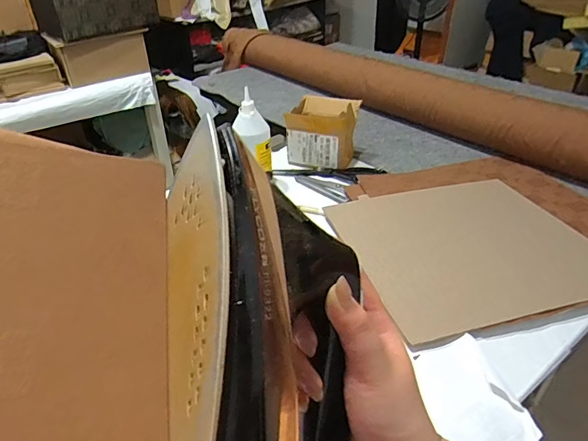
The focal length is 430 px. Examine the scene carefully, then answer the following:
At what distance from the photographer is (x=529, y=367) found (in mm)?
525

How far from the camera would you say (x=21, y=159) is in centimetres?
21.5

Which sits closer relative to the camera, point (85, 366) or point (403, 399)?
point (85, 366)

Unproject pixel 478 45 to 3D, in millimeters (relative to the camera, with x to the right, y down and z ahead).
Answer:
(1032, -987, 2510)

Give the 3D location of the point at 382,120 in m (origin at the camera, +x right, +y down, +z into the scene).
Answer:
(0.226, -0.258, 1.123)

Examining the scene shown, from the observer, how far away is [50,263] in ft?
0.670

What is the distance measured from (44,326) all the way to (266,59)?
1.426 metres

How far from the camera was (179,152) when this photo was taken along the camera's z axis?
2107 mm

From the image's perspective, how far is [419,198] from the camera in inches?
30.68

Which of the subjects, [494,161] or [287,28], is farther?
[287,28]

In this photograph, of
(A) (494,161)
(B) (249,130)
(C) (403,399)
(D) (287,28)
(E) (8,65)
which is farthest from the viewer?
(D) (287,28)

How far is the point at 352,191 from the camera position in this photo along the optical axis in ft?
2.749

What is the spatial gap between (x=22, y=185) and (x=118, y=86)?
1515 millimetres

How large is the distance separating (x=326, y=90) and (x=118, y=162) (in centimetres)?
117.9

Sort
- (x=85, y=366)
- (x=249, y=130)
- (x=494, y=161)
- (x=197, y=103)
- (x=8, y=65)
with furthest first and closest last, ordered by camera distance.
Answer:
(x=197, y=103), (x=8, y=65), (x=494, y=161), (x=249, y=130), (x=85, y=366)

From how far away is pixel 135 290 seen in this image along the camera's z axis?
223mm

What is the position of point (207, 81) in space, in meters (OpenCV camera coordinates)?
(-0.299, -0.480, 1.451)

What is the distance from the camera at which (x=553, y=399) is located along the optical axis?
1.245 m

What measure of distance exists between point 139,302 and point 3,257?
6.9 centimetres

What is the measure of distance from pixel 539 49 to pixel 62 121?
213.1 centimetres

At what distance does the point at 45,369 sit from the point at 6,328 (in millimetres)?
26

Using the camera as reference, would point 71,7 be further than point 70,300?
Yes

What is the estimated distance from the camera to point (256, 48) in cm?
149.7
